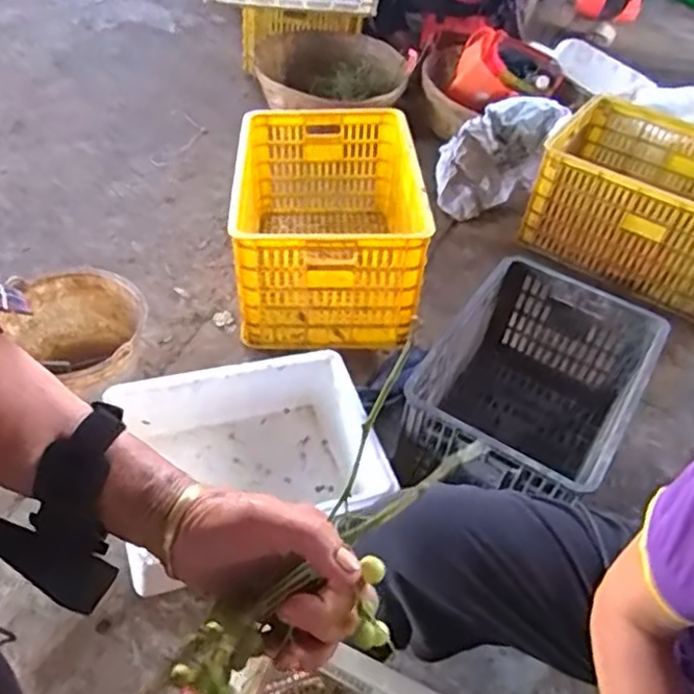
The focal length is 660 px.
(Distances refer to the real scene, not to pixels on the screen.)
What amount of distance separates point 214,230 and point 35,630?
116.9 cm

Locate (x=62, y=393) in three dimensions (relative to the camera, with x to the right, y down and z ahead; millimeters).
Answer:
(-160, 26, 359)

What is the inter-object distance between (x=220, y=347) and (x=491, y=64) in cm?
128.9

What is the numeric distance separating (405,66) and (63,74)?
1356 mm

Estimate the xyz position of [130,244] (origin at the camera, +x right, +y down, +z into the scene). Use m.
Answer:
(-0.599, -0.285, 1.780)

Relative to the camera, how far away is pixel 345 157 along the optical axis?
1.836 meters

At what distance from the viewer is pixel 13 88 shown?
237.0 centimetres

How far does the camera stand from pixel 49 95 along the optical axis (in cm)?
238.7

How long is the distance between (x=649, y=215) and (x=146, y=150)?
1552 millimetres

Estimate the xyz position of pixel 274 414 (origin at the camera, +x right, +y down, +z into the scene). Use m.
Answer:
(-0.152, 0.140, 1.375)

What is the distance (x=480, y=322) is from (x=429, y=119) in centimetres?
103.7

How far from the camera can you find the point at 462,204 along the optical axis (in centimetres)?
203.4

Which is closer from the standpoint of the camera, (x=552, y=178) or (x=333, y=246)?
(x=333, y=246)

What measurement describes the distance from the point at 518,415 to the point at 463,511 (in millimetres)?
783

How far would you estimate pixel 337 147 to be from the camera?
71.57 inches

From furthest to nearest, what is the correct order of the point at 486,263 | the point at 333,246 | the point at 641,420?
the point at 486,263, the point at 641,420, the point at 333,246

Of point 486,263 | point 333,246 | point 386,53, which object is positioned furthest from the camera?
point 386,53

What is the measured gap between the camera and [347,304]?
1.452m

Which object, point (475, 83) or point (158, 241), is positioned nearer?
point (158, 241)

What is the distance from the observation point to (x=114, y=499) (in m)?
0.358

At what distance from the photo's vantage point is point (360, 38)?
94.79 inches

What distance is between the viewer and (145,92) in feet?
8.446

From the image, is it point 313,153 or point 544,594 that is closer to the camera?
point 544,594
